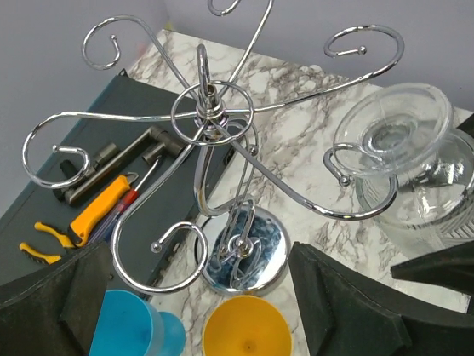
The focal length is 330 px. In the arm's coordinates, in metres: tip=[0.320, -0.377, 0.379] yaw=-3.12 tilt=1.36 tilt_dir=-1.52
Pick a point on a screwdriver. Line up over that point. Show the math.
Screwdriver: pixel (103, 232)
Going straight down, the gripper lands at: (240, 332)
Offset right in the image ≈ -0.203 m
Offset up in the image ≈ 0.149 m
Image right, in the arm's axes = (cos(yaw), sin(yaw)) = (cos(-3.12), sin(-3.12)) = (-1.000, -0.022)
Image up, in the arm's axes = (-sin(yaw), cos(yaw)) = (0.022, -1.000)
Move = offset right × image right + offset up × image up = -0.203 × (-1.000, -0.022) + 0.149 × (0.022, -1.000) = (0.206, -0.145) m
Goal = tip + move = (0.320, -0.377) + (0.206, -0.145) = (0.526, -0.522) m
Distance to move = √(0.206² + (-0.145)²) = 0.252 m
Already lined up (within 0.02 m)? 0.252 ≥ 0.02, so no
